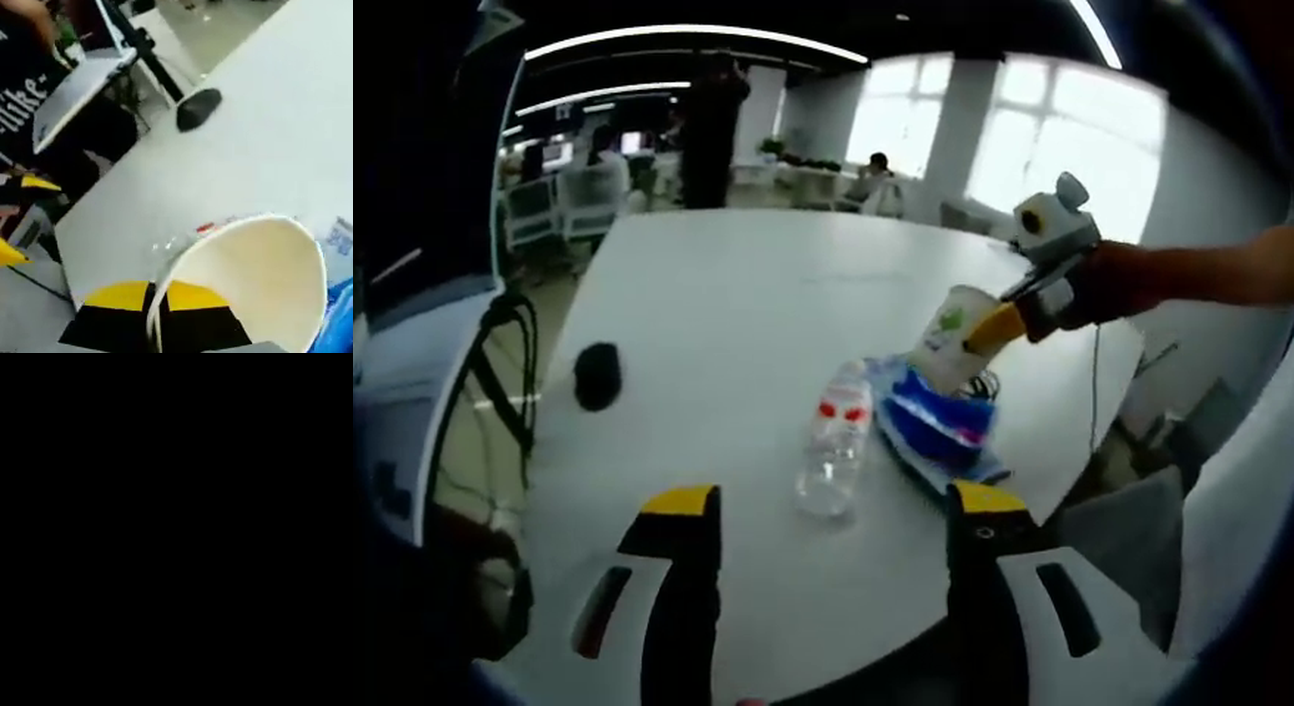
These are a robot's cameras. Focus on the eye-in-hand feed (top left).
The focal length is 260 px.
Going straight from point [69, 86] to the paper cup at pixel [253, 278] covers 588mm.
The camera's distance to the paper cup at pixel [253, 278] comes out to 132mm.
The actual distance between the blue packet at pixel [349, 306] and the mouse at pixel [199, 106] is close to 379mm.
Comparing how far the mouse at pixel [199, 106] and point [176, 47] are from the camera, the nearer is the mouse at pixel [199, 106].
The camera's distance to point [71, 237] comes out to 441mm.
Point [71, 237] and point [217, 4] are 4107mm apart.
The blue packet at pixel [349, 306] appears at a camera distance of 148mm.
